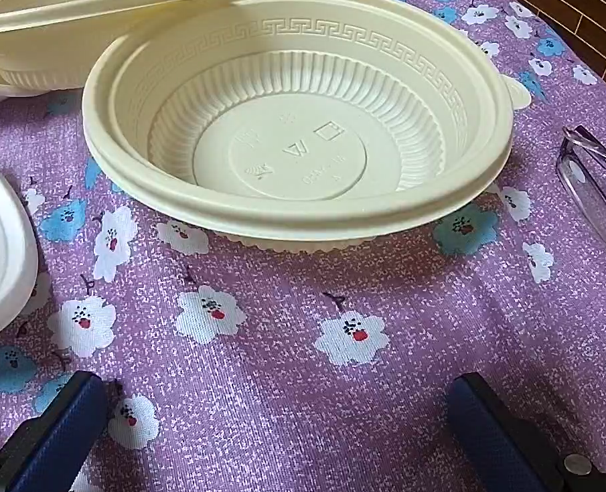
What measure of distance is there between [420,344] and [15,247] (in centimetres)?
14.6

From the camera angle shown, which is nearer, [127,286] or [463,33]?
[127,286]

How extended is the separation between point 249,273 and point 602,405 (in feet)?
0.420

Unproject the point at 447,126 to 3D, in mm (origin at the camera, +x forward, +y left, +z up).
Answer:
(148, -56, 46)

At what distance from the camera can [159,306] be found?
0.398 feet

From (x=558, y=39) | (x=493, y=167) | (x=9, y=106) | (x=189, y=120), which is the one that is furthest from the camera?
(x=558, y=39)

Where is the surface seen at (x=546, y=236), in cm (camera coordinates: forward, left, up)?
(14.3, -9.6, 0.4)

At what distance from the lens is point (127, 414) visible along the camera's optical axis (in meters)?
0.103

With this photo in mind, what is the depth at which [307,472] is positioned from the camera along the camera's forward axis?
96 mm

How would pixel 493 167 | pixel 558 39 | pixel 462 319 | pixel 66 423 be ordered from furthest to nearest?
pixel 558 39, pixel 462 319, pixel 493 167, pixel 66 423

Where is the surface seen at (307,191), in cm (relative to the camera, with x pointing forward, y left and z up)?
(15.3, -0.2, 2.0)

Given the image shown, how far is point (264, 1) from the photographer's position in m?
0.164

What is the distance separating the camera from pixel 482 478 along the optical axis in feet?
0.266

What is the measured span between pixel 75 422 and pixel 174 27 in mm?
149

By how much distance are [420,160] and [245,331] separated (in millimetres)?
95

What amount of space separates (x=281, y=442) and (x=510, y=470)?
0.193ft

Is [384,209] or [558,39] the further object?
[558,39]

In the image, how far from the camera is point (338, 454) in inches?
3.91

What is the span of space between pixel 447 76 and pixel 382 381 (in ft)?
0.383

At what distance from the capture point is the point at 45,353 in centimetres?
11.2

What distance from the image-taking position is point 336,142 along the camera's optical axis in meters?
0.168

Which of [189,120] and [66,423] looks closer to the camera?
[66,423]

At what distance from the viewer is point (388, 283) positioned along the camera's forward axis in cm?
13.1
